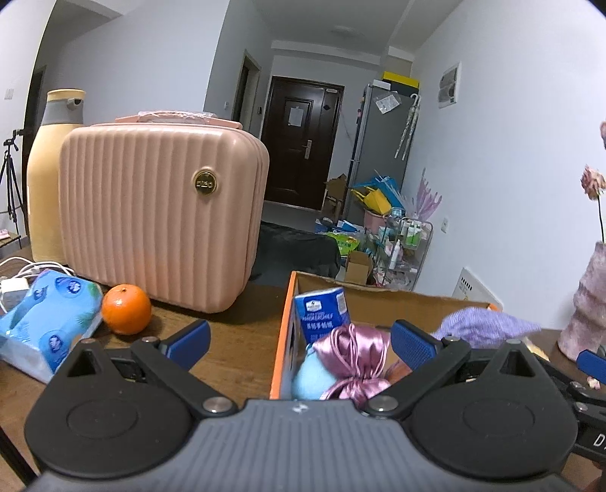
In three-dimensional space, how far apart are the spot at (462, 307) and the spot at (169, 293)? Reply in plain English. The vector from the spot at (462, 307) to the spot at (169, 293) has a length of 42.5 cm.
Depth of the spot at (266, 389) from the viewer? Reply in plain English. The z-distance from the camera to the spot at (266, 389) is 26.6 cm.
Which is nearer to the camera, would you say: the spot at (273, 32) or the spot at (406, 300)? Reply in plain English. When the spot at (273, 32) and the spot at (406, 300) are compared by distance to the camera, the closer is the spot at (406, 300).
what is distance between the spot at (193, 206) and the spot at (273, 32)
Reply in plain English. The Euclidean distance from the spot at (193, 206) to the spot at (273, 32) measures 433.4 cm.
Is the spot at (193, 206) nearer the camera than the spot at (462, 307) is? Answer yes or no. Yes
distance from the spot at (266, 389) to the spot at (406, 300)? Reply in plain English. The estimated distance from the spot at (406, 300) to the spot at (266, 389) is 23.4 cm.
